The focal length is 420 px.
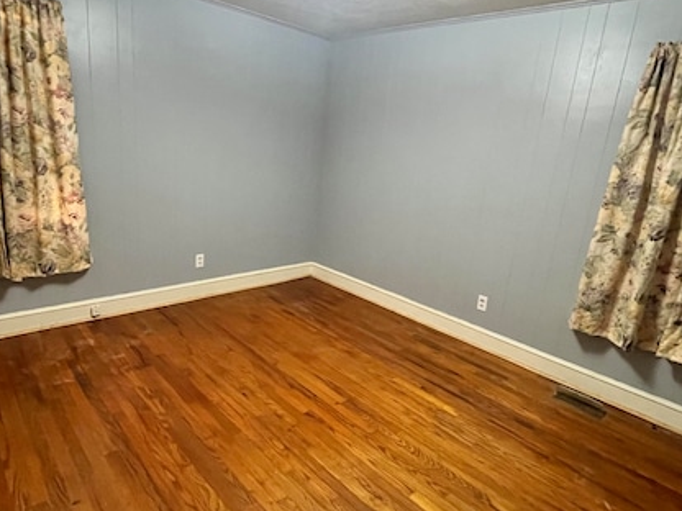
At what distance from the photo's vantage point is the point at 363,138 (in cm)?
373

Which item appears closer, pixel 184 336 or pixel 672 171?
pixel 672 171

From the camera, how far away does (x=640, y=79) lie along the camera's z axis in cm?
229

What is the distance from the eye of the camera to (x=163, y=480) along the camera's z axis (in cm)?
169

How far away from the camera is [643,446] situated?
2.20m

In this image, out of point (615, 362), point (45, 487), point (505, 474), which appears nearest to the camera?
point (45, 487)

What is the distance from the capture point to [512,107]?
9.23 feet

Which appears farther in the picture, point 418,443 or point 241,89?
point 241,89

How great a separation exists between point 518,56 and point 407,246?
1556 millimetres

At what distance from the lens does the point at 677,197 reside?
2.18m

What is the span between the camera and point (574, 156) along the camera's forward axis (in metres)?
2.59

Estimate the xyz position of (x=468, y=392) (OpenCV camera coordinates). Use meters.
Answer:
(0.75, 0.81, 2.54)

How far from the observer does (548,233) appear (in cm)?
274

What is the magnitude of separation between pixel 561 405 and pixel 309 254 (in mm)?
2613

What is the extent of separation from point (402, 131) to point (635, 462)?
2.59m

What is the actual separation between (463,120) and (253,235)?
79.4 inches

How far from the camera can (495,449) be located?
208cm

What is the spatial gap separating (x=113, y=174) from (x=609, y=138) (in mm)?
3154

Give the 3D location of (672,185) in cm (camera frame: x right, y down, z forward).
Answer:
(166, -35, 215)

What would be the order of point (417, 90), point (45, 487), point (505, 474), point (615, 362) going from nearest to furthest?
1. point (45, 487)
2. point (505, 474)
3. point (615, 362)
4. point (417, 90)

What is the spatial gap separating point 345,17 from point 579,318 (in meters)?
2.64

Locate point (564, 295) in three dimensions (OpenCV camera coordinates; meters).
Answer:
(1.40, 0.25, 2.70)
